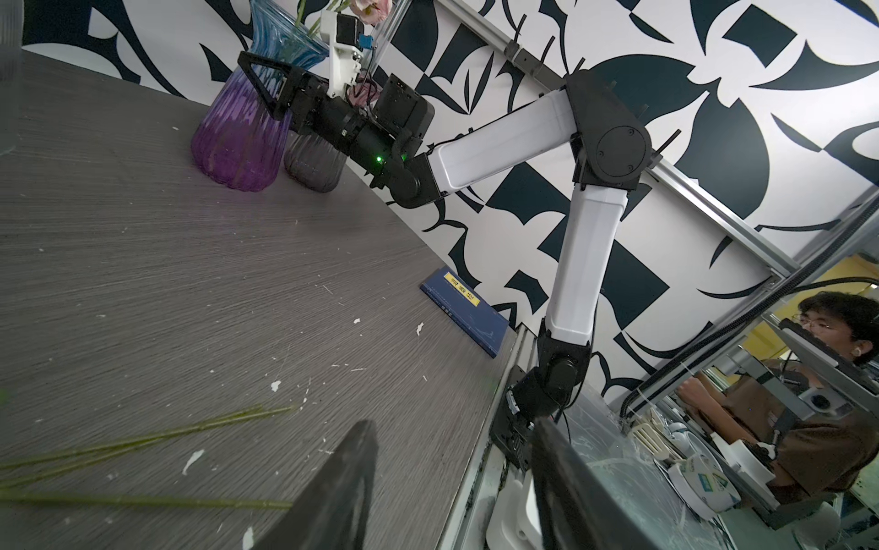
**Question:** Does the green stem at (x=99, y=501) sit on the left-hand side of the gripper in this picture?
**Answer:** Yes.

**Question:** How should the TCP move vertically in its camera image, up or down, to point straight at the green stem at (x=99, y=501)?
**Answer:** down

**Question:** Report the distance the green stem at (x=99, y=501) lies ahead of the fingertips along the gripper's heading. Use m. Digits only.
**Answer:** 0.036

